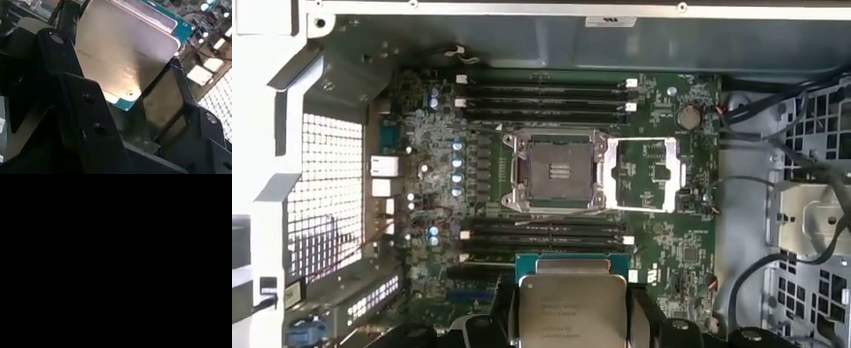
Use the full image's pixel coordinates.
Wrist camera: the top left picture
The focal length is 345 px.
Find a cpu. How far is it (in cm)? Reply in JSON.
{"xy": [124, 45], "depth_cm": 14.0}
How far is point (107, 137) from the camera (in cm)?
7.8
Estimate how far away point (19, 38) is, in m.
0.110
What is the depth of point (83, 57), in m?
0.143
